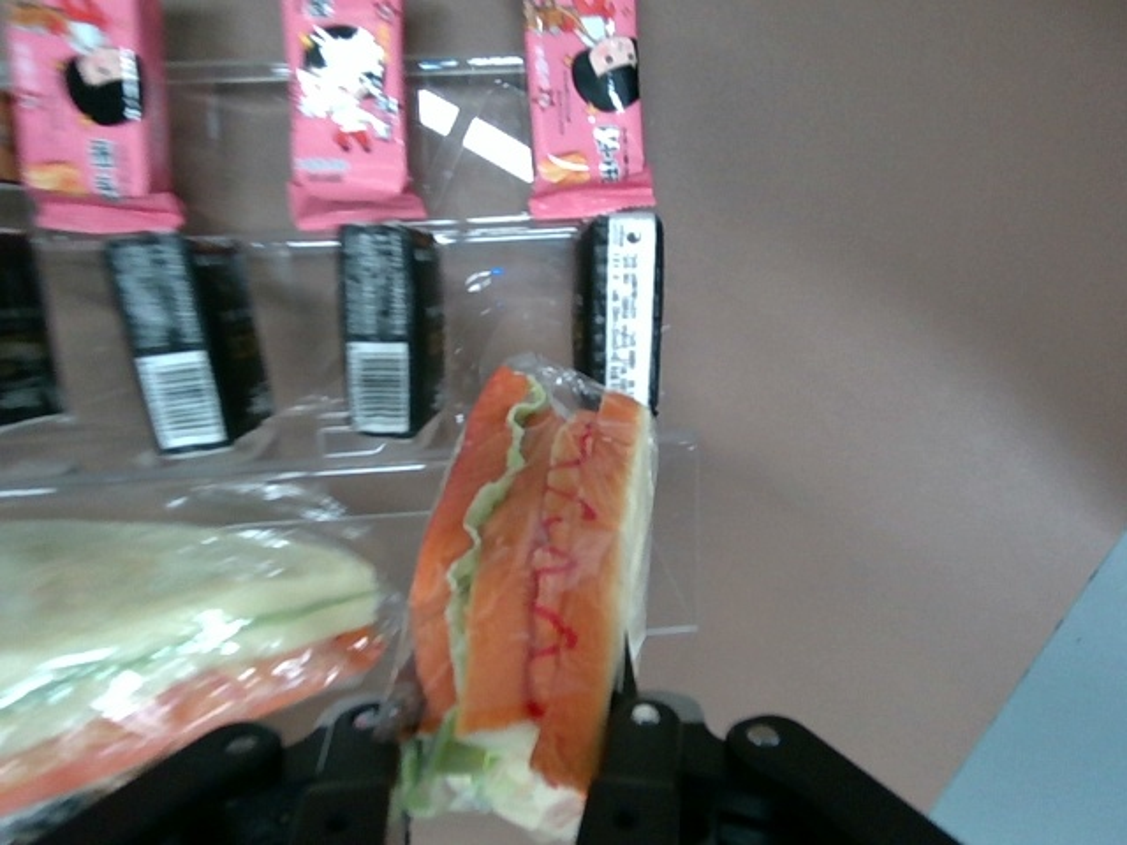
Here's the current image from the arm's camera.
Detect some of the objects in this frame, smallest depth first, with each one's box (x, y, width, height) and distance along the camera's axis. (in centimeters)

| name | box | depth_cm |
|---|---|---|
| black box with barcode | [106, 234, 165, 220] | 22.4 |
| black box with barcode | [340, 225, 104, 212] | 22.8 |
| black box with barcode | [572, 211, 92, 203] | 23.9 |
| black box with barcode | [0, 232, 62, 194] | 25.4 |
| pink snack package | [7, 0, 176, 234] | 27.6 |
| pink snack package | [282, 0, 144, 231] | 28.1 |
| pink snack package | [523, 0, 132, 220] | 29.0 |
| clear plastic tray | [0, 56, 699, 580] | 36.6 |

